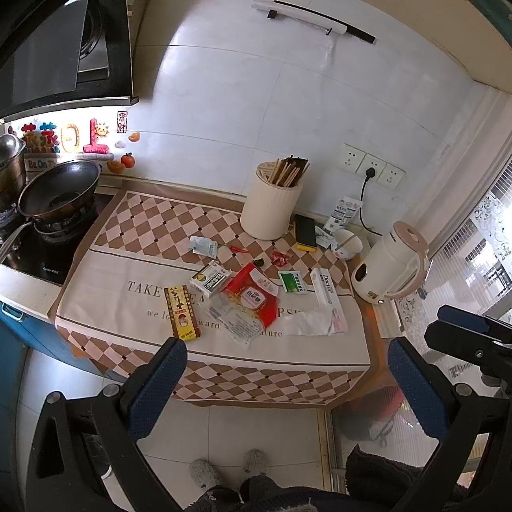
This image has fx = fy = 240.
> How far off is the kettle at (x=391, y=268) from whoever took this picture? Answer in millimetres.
around 626 millimetres
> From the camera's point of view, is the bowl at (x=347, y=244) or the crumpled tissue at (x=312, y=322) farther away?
the bowl
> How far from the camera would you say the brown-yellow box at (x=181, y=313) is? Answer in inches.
around 19.4 inches
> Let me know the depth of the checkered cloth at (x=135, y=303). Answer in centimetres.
around 46.6 centimetres
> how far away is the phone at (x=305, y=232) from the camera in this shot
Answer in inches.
around 31.7 inches
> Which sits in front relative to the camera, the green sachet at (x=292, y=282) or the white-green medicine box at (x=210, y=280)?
the white-green medicine box
